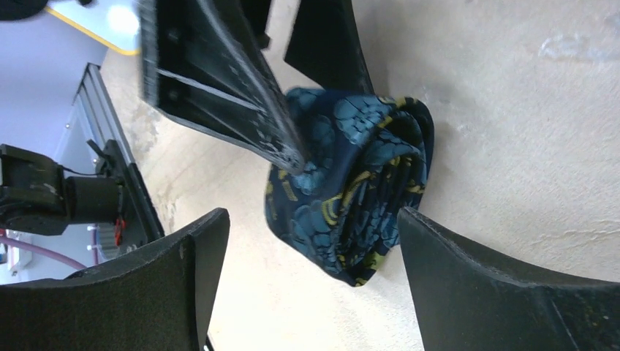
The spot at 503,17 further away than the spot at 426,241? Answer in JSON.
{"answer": true}
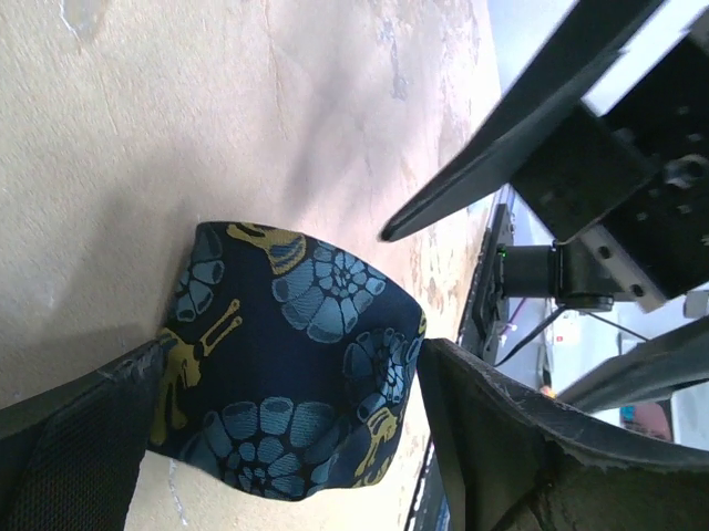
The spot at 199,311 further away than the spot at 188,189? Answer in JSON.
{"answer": false}
